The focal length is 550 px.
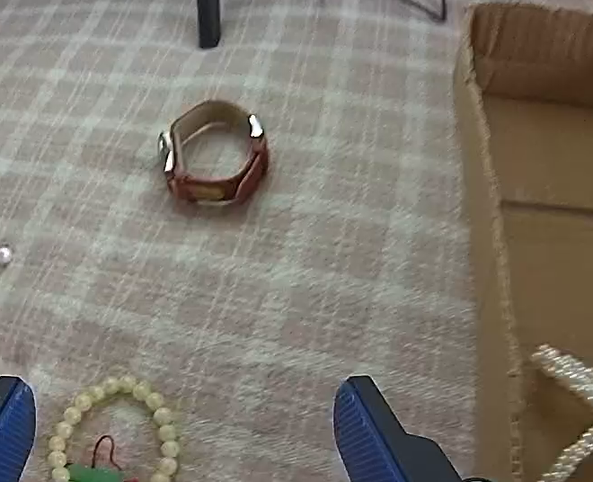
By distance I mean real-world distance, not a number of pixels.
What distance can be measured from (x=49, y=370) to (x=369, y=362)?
146 millimetres

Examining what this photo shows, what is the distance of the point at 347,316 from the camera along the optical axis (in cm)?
24.5

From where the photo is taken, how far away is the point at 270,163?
0.292 meters

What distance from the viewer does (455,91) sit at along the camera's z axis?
28.5cm

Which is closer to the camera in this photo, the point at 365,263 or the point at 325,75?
the point at 365,263

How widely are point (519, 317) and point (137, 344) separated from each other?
0.176m

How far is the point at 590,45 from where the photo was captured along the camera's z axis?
27.4 cm

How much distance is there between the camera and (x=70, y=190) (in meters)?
0.289

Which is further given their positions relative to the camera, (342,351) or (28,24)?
(28,24)

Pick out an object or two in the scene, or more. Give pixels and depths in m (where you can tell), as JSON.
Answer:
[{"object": "cardboard box", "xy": [489, 220], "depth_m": 0.207}, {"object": "bead bracelet", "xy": [113, 447]}, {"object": "watch", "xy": [216, 155], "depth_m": 0.298}]

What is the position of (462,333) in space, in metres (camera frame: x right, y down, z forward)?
(0.075, 0.040, 0.239)

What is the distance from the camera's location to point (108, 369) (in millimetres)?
235

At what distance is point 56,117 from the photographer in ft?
1.054

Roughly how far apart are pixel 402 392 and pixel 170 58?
9.96 inches

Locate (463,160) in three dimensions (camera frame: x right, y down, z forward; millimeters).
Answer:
(89, -41, 281)

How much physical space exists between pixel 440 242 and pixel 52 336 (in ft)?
0.630

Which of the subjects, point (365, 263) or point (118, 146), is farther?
point (118, 146)

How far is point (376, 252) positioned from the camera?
0.261 m
